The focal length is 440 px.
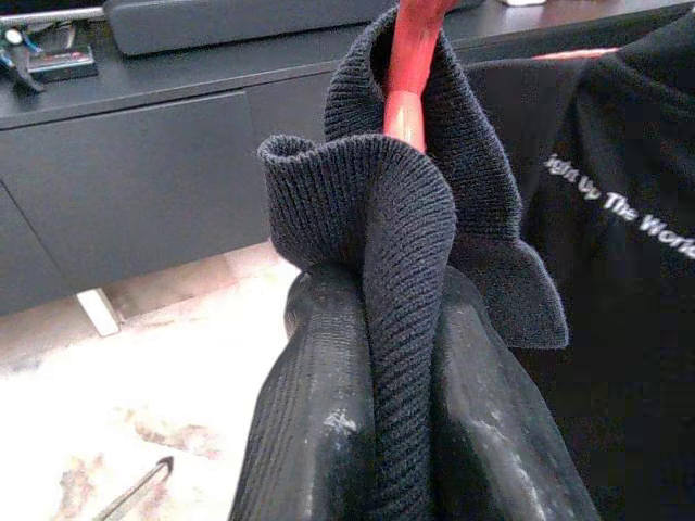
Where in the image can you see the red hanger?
[408,64]

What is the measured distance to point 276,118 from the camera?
759 mm

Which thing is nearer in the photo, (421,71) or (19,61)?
(421,71)

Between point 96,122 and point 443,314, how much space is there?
71.5 cm

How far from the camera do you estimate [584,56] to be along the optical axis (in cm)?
27.5

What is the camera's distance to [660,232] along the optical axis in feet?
0.839

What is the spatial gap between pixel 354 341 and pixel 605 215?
10.72 inches

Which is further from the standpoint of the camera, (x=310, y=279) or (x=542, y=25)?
(x=542, y=25)

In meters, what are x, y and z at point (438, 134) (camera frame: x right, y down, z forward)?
(0.019, -0.028, 0.096)

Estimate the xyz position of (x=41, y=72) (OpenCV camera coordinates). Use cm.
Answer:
(-47.1, -29.2, 66.8)

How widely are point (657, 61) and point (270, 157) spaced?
25.4cm

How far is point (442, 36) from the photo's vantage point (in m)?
0.085

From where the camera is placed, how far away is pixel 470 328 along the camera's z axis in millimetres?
68

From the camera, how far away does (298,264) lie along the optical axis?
9.3 cm

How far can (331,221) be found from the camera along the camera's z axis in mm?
81

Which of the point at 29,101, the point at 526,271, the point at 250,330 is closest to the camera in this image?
the point at 526,271

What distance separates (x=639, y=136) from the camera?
0.254 m
